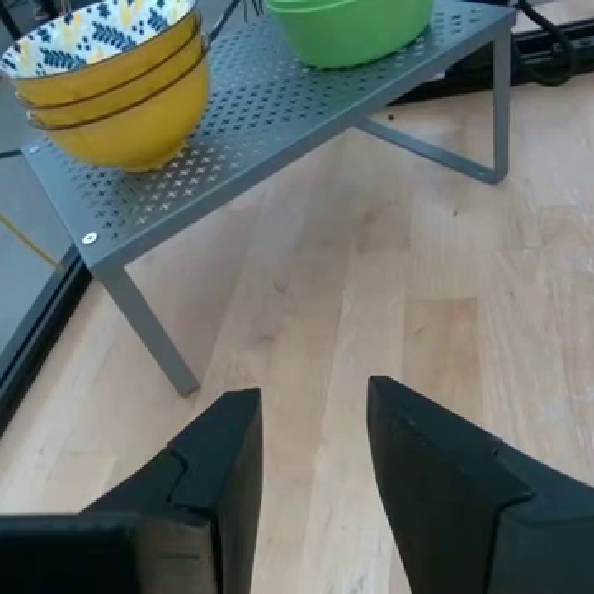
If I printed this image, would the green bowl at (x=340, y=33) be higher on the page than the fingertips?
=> yes
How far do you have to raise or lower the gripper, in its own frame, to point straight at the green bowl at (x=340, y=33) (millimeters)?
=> 99mm up
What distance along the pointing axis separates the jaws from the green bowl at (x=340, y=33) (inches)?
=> 10.6in
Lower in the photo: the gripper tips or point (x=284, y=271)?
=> the gripper tips
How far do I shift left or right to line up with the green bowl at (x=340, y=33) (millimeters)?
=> 40mm right
